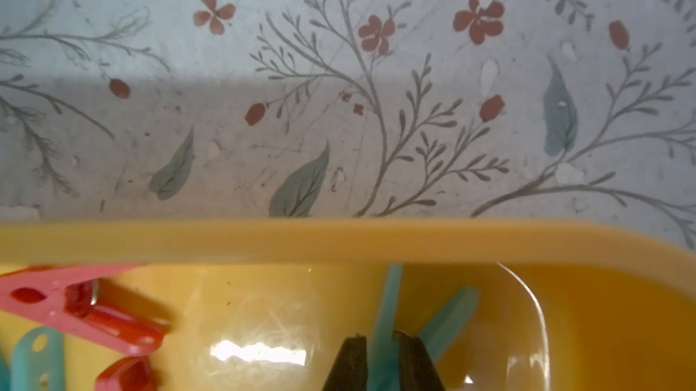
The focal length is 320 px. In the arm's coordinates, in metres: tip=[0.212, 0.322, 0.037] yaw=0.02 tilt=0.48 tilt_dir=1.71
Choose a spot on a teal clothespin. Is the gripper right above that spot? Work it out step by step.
Teal clothespin: at (386, 293)
Spot straight below the gripper: (385, 338)
Offset right in the picture: about 0.000 m
Offset up in the picture: about 0.013 m
Picture right, in the arm's axes = (cos(yaw), sin(yaw)) = (cos(0.02), sin(0.02)) = (1.000, 0.020)
Picture up, in the arm's axes = (-sin(yaw), cos(yaw)) = (-0.020, 1.000)
Move = offset right * picture right + offset up * picture up = 0.000 * (1.000, 0.020) + 0.013 * (-0.020, 1.000) = (0.000, 0.013) m
Goal = tip + move = (0.212, 0.322) + (0.000, 0.013) = (0.212, 0.335) m
Distance to move = sqrt(0.000^2 + 0.013^2) = 0.013 m
Lined up (within 0.02 m)? 0.013 < 0.02, so yes
